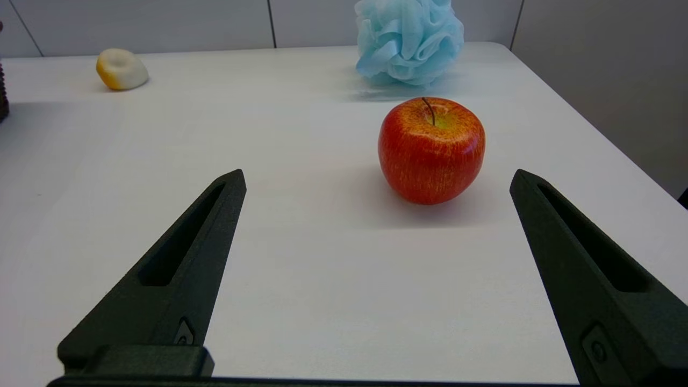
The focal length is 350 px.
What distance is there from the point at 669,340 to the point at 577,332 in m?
0.022

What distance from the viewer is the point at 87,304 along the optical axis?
0.247 metres

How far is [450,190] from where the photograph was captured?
10.96 inches

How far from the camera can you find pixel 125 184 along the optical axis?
0.343 metres

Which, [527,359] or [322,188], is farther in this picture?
[322,188]

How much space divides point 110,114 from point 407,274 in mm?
440

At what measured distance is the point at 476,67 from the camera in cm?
54.3

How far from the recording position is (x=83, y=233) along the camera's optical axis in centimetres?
29.7

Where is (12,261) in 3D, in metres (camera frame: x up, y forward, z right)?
(-0.053, 0.276, -0.265)

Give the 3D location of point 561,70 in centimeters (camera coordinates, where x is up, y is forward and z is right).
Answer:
(23.4, 64.2, 40.4)

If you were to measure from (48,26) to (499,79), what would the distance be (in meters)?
0.750

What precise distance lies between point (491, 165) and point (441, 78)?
0.692 ft

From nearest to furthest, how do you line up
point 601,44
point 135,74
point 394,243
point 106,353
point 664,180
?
1. point 106,353
2. point 394,243
3. point 135,74
4. point 601,44
5. point 664,180

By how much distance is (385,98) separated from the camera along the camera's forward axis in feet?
1.540

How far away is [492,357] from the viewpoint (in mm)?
216

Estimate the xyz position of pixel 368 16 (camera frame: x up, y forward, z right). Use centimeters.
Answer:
(21.5, 41.7, 2.9)

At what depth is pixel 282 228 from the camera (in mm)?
296

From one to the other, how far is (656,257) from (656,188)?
0.305 feet

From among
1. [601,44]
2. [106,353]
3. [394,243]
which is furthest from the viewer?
[601,44]

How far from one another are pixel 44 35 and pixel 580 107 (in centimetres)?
100.7

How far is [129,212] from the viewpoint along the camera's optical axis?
31.4 centimetres

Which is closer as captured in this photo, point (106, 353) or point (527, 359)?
point (106, 353)

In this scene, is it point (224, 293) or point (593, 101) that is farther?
point (593, 101)
